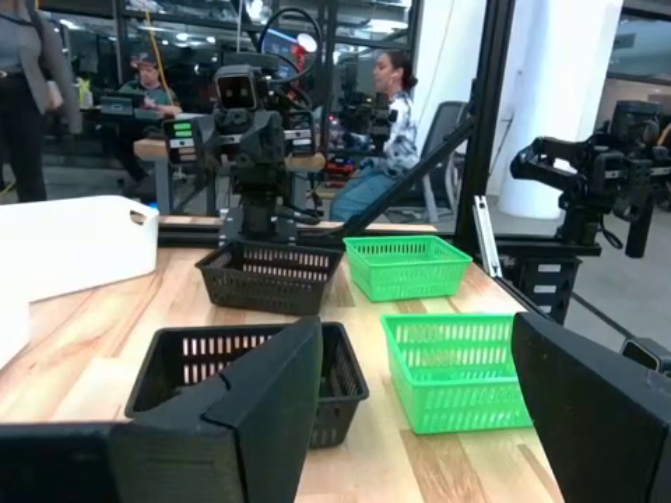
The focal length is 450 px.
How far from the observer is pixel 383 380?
0.428m

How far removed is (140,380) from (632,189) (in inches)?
33.16

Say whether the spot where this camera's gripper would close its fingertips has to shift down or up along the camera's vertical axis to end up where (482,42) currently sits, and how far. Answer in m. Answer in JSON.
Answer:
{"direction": "up", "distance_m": 0.373}

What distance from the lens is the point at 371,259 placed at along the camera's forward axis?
2.301ft

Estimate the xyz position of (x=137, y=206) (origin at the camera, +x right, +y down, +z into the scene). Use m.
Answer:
(-0.280, -0.065, 0.670)

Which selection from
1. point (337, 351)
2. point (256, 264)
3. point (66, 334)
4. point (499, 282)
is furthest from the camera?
point (499, 282)

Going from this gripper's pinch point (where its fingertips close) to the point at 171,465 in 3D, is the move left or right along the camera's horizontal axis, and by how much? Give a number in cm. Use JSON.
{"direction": "left", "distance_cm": 3.6}

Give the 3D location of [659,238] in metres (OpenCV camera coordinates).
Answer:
(2.759, -0.115, 3.610)

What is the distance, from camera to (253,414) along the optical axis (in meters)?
0.065

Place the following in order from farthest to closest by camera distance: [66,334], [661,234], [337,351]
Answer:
[661,234]
[66,334]
[337,351]

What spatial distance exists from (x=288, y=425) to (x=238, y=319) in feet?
1.521

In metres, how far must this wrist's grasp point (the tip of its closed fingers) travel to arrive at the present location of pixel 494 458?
0.284

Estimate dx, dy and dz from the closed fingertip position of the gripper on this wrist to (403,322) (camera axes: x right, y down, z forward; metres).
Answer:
(0.046, 0.048, 0.324)

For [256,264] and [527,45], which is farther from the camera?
[527,45]

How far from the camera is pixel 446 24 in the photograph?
3436 millimetres

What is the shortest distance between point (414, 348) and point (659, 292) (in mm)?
2807

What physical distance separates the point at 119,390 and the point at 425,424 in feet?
0.845

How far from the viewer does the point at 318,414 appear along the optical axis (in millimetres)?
320

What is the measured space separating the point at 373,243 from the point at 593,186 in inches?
18.31

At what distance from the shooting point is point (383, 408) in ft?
1.274

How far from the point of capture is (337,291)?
2.046 ft

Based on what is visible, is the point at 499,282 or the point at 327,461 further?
the point at 499,282

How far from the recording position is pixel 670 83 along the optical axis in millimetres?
3654

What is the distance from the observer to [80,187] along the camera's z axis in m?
3.287

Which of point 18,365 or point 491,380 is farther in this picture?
point 18,365

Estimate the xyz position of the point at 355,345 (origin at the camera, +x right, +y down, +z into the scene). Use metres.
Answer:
(0.023, 0.102, 0.489)

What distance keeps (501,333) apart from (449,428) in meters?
0.139
